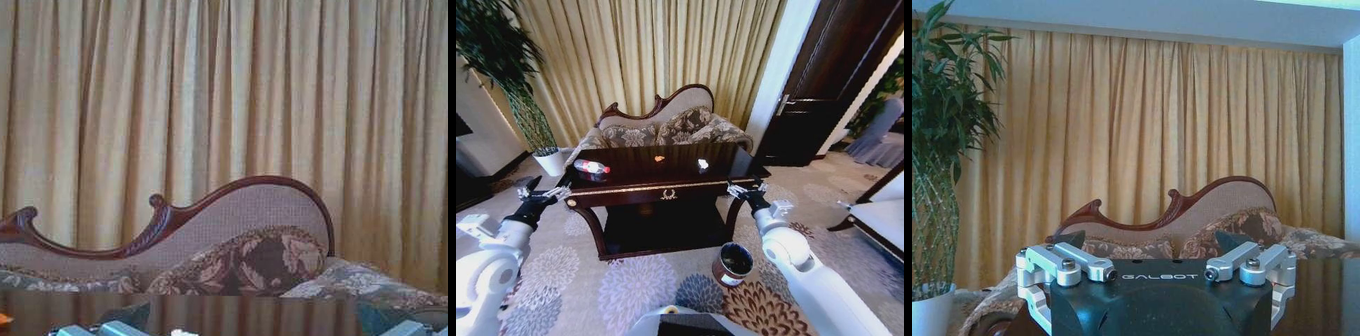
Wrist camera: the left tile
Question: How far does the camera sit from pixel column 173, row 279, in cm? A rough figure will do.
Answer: 164

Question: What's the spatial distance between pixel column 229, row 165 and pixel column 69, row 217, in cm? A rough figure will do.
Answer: 93

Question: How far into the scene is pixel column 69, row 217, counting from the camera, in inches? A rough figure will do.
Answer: 94

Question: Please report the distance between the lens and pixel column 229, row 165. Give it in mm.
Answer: 2518

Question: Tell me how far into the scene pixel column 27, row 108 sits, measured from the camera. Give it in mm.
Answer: 2446

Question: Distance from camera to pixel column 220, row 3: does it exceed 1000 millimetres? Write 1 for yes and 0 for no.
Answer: 1

